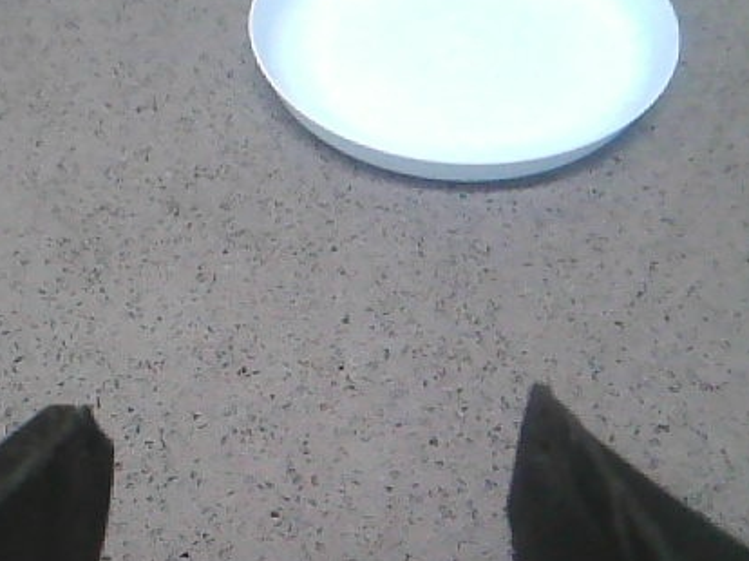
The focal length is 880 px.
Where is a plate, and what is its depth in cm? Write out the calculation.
Location: (449, 38)
Opposite edges: (252, 41), (679, 41)
Size in the image = 679 - 252 = 427 px
Physical size: about 18.0 cm
Depth = focal length * physical size / size in the image = 880 * 18.0 / 427 = 37.1 cm
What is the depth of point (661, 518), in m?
0.086
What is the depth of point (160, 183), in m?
0.358
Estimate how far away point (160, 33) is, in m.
0.421
